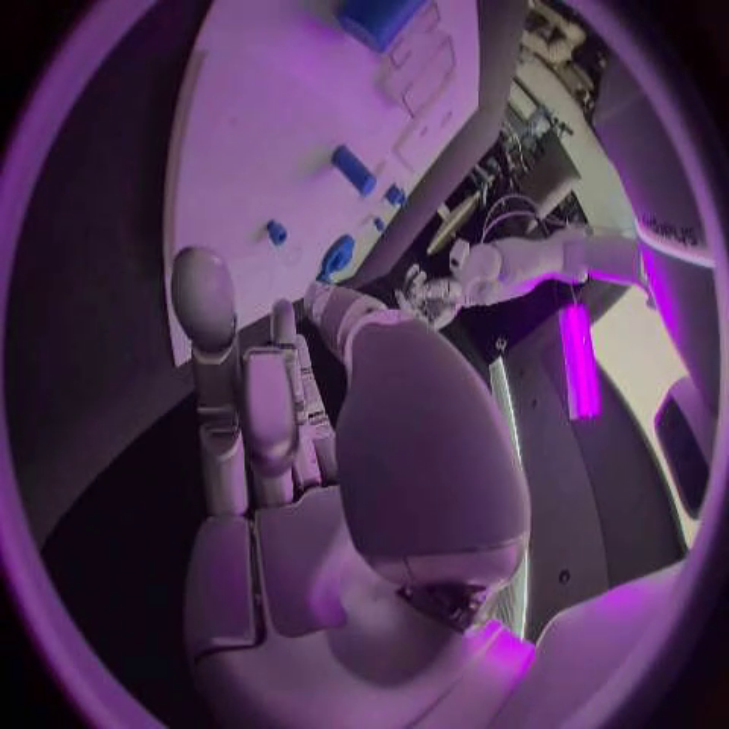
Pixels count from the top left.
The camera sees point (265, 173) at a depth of 10.6 cm.
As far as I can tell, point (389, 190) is 25.4 cm from the camera.
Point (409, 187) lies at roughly 31.0 cm from the camera.
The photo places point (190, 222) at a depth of 8.7 cm.
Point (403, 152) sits 20.4 cm from the camera.
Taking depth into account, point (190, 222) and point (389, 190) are 25.9 cm apart.
